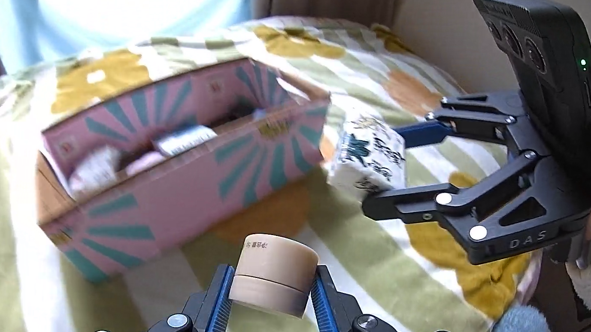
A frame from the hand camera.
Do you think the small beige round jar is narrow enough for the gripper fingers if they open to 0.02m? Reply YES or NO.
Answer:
NO
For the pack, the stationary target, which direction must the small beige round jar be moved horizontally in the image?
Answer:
right
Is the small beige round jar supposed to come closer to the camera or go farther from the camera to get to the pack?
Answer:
farther
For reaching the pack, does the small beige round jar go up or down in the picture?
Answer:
up
